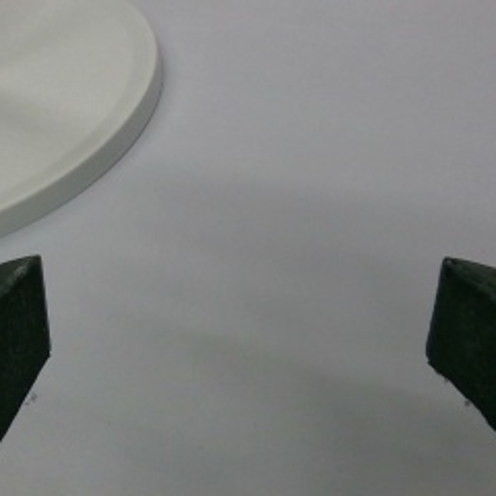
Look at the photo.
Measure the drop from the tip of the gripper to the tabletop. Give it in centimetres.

3.2 cm

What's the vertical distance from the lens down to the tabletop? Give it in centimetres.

12.7 cm

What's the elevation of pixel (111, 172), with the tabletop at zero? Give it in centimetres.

0.0 cm

